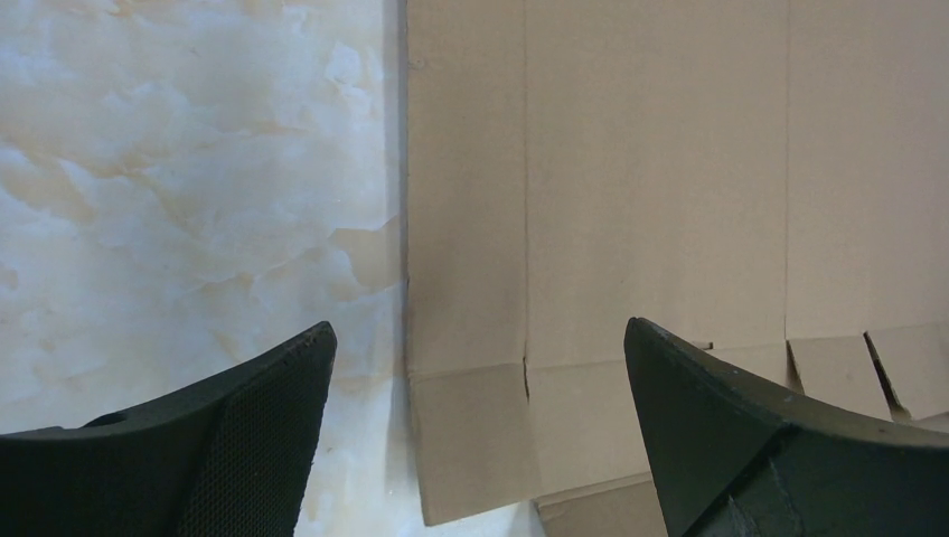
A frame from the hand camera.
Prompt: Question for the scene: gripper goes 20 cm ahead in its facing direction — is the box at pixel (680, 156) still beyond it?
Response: no

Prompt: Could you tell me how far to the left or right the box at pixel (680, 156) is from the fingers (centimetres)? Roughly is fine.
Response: 11 to the right

